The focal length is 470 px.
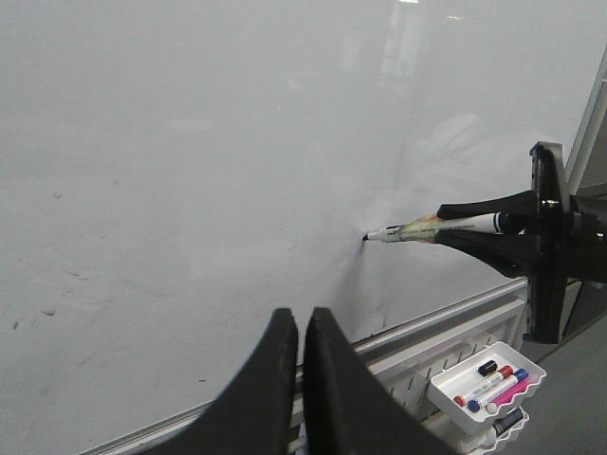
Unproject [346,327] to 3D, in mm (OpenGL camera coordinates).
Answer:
(43, -121, -478)

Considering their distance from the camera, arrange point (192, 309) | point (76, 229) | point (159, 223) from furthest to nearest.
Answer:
point (192, 309), point (159, 223), point (76, 229)

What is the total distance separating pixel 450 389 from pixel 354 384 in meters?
0.658

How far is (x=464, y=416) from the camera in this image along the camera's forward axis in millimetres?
624

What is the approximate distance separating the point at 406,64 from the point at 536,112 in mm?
256

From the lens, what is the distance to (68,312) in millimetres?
285

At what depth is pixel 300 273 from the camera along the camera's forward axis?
1.321 ft

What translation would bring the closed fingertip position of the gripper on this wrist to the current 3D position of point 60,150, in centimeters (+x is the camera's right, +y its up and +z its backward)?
(-13.0, 6.4, -13.5)

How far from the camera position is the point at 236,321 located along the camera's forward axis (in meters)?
0.375

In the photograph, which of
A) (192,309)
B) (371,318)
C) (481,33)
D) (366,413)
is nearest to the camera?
(366,413)

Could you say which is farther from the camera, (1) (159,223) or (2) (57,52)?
(1) (159,223)

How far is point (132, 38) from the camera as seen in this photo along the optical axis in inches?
10.00

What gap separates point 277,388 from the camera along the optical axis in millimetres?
78

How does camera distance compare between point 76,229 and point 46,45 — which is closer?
point 46,45

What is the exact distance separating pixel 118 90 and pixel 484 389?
64.3 cm

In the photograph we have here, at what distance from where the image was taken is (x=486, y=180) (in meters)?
0.548

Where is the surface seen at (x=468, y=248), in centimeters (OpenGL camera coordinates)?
(13.0, -3.2, -37.3)

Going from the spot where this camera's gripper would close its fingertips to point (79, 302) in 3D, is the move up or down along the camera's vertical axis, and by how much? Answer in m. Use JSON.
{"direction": "down", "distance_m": 0.024}

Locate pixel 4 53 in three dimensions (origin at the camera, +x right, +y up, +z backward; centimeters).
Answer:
(-14.1, 7.3, -22.2)

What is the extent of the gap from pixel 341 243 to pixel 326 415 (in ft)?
1.158

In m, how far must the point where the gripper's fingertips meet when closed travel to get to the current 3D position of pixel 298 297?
0.299

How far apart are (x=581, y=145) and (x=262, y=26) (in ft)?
1.868

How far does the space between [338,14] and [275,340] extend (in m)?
0.291

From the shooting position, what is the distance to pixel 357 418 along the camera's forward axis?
0.070 m

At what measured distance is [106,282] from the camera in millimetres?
293

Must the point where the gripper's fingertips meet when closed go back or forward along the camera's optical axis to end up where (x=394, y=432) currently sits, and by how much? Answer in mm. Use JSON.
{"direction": "back", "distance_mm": 50}

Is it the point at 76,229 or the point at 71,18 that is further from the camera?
the point at 76,229
